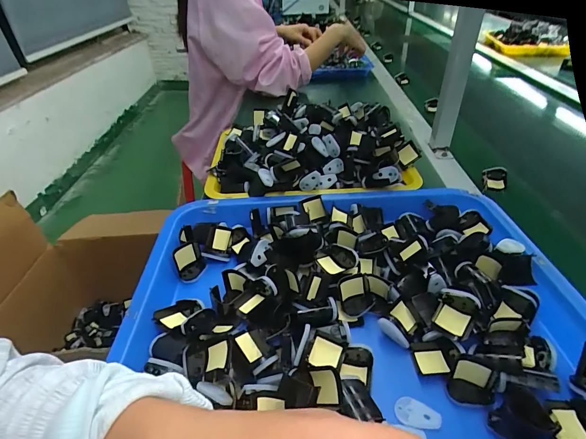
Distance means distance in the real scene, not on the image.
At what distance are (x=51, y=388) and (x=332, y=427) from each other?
18.3 cm

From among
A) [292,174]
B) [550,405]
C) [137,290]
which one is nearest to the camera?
[550,405]

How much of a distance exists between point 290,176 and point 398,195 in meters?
0.15

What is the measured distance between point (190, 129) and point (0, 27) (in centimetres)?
165.9

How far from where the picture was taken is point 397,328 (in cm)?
32.9

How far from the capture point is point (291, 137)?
52.0 centimetres

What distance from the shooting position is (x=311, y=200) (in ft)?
1.50

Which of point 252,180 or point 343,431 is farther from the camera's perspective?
point 252,180

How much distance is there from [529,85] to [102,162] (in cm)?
248.8

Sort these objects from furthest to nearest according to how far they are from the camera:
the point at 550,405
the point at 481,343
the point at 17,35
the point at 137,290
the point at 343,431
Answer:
the point at 17,35 → the point at 137,290 → the point at 481,343 → the point at 550,405 → the point at 343,431

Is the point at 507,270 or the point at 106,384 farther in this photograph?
the point at 507,270

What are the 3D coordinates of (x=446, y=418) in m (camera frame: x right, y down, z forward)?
(0.125, 0.163, 0.283)

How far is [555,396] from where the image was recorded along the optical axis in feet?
0.93

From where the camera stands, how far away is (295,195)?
49.4 cm

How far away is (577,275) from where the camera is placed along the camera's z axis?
88.1 centimetres

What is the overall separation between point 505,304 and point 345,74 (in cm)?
87.6

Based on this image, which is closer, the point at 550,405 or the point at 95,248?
the point at 550,405

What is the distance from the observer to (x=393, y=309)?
35.0cm

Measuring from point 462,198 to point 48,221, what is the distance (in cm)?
192.2

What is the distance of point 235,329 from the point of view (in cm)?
32.9

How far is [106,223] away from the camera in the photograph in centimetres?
106.4

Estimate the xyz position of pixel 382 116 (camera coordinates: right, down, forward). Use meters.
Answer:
(0.152, -0.176, 0.588)

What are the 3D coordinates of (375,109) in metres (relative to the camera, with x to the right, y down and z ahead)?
(0.139, -0.186, 0.587)
